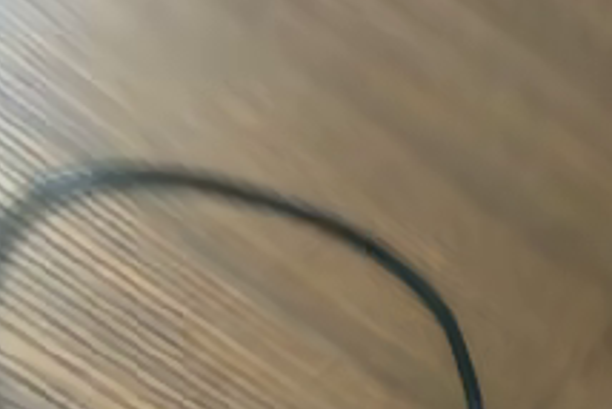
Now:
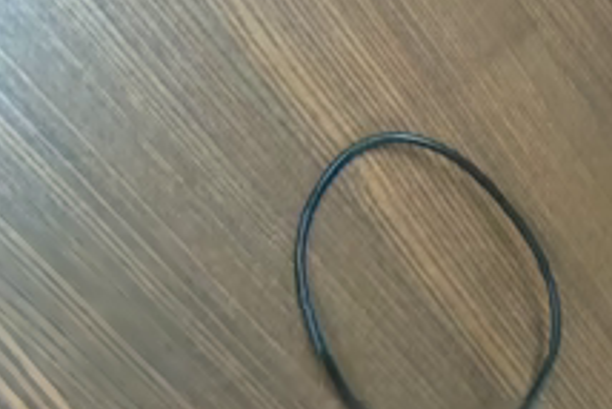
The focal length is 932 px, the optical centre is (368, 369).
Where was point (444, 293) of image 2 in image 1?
[41, 370]
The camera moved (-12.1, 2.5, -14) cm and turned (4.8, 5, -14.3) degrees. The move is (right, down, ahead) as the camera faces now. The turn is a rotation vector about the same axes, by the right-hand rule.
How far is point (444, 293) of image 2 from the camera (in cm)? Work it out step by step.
In image 1: (41, 370)
Lens distortion: small
Without the rotation = (41, 370) rotated by (-4.8, -5, 14.3) degrees = (-52, 355)
Shift in x = -52 - 444 = -496 px
Pixels from centre = -52 - 368 = -420 px
Depth = (focal length · move right - pixels from centre · move ahead) / shift = (932 · (-12.1) - (-420) · (-14)) / (-496) = (-11277.2 - 5880) / (-496) = -17157.2 / (-496) = 34.6 cm
